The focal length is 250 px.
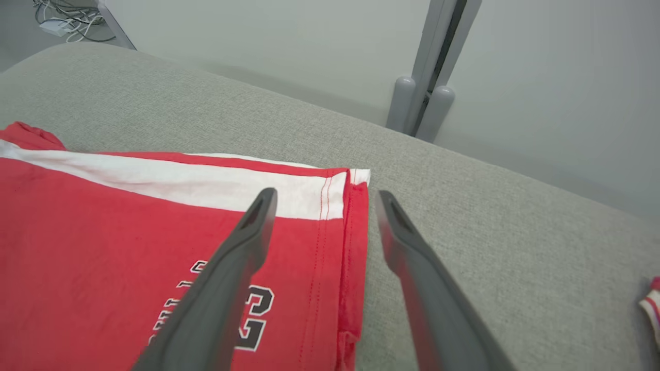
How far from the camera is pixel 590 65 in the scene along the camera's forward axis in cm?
32.7

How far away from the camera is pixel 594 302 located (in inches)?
6.24

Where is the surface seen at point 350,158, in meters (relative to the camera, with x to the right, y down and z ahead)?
(0.020, -0.021, 0.229)

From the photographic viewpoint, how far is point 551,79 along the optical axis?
364mm

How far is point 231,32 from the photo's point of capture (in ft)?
1.926

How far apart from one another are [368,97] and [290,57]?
0.640 ft

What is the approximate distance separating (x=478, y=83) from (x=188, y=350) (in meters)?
0.509

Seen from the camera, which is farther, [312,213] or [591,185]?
[591,185]

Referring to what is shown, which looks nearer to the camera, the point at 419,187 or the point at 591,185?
the point at 419,187

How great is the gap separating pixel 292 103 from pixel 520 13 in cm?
33.0

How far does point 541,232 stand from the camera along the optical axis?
0.618 feet

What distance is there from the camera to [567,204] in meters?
0.207

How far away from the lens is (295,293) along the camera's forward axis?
15.2cm

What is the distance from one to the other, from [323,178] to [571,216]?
205mm

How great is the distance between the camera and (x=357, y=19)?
427 millimetres

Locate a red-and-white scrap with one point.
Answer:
(650, 304)

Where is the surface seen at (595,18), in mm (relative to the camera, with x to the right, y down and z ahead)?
(330, -201, 288)

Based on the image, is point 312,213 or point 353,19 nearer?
point 312,213
